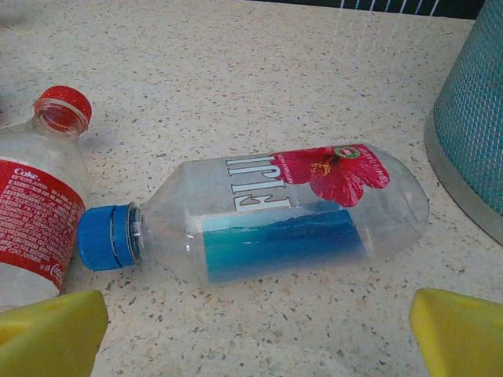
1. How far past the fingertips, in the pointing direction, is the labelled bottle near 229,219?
47 millimeters
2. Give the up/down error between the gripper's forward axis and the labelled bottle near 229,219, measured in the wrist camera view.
up 2 millimeters
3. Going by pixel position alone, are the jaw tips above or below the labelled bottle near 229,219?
below
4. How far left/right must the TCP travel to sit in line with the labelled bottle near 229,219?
left 11 millimeters
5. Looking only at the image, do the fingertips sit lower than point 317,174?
yes
